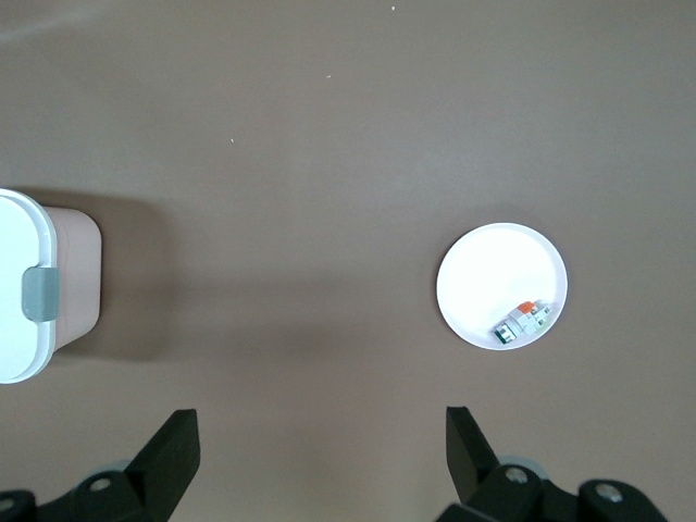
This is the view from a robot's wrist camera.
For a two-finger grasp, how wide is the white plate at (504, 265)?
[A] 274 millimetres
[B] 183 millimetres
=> [B] 183 millimetres
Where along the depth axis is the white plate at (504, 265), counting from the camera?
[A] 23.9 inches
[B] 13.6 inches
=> [A] 23.9 inches
